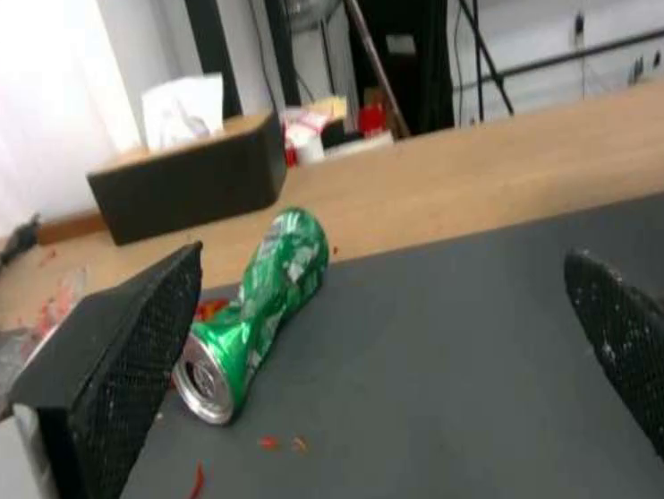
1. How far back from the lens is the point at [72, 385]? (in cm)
The camera is 7.4 cm from the point at [72, 385].
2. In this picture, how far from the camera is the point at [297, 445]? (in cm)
Maybe 27.0 cm.
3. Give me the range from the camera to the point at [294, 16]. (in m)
About 1.569 m from the camera.
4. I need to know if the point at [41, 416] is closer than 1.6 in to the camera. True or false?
false
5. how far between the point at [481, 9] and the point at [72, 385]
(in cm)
About 257.3 cm.
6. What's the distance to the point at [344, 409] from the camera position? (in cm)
I'd estimate 28.1 cm.
